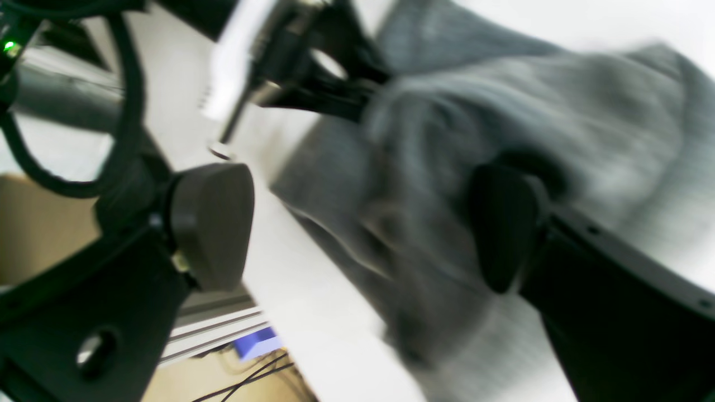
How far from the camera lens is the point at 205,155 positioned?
1.100 feet

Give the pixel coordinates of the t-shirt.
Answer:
[559, 112]

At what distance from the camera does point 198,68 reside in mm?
347

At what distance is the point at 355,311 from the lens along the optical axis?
23.6 centimetres
